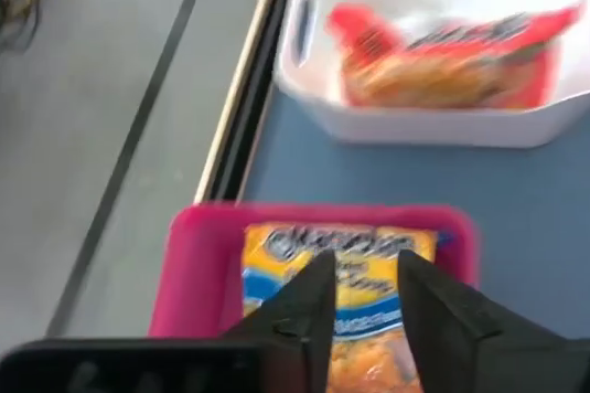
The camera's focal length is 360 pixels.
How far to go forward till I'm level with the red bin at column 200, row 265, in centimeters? 11.8 centimeters
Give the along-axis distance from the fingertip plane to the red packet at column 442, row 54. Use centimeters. 9.5 centimeters
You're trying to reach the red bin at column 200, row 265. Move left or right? left
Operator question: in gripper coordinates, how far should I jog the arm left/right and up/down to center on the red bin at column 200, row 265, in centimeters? 10.3 centimeters left, then 6.9 centimeters down
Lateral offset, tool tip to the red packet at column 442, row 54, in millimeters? 43 millimeters right
